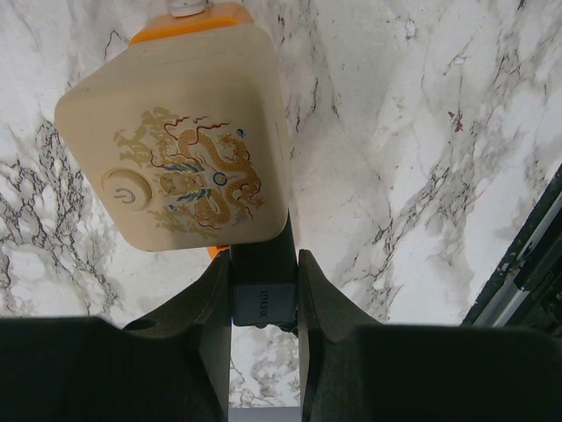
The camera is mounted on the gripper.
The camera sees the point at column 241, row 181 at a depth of 9.7 centimeters.
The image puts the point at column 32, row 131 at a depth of 18.1 centimeters.
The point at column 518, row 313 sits 29.5 centimeters from the camera.
